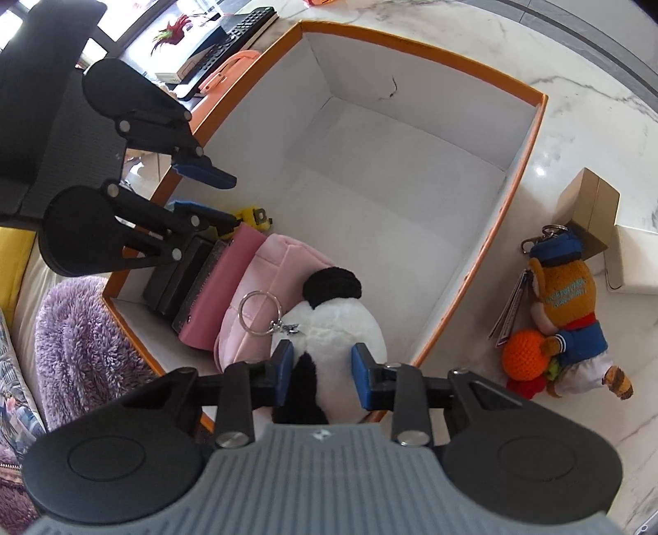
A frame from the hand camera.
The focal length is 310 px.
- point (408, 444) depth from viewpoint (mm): 55
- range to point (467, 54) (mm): 274
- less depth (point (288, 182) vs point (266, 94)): point (266, 94)
